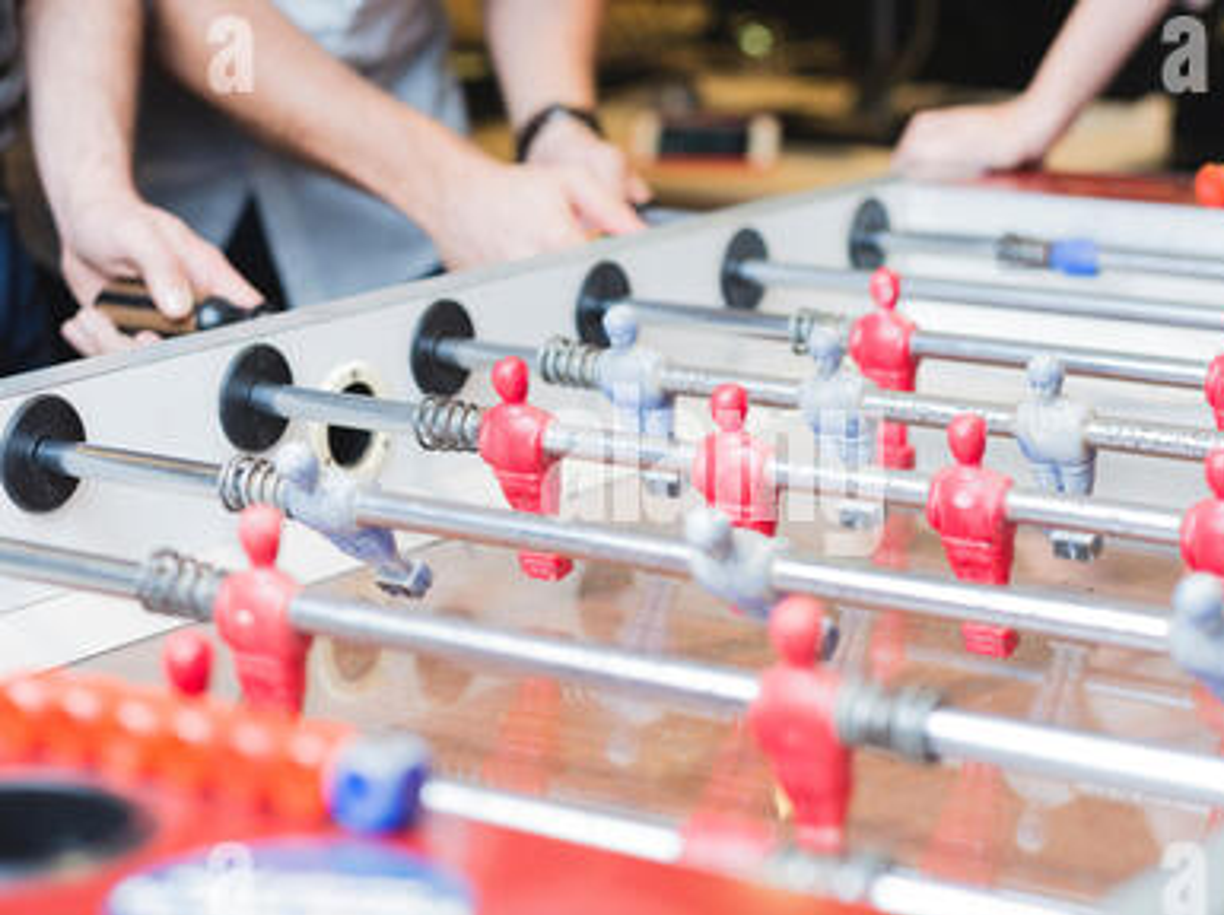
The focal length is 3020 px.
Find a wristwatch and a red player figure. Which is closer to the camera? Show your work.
Wristwatch: at (545, 122), depth ≈ 248.2 cm
Red player figure: at (805, 729), depth ≈ 121.0 cm
Depths: 121.0 < 248.2
Closer: red player figure
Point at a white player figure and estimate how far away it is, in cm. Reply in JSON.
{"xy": [837, 414], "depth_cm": 161.1}
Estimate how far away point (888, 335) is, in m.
1.746
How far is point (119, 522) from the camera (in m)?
1.573
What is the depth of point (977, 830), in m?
1.327
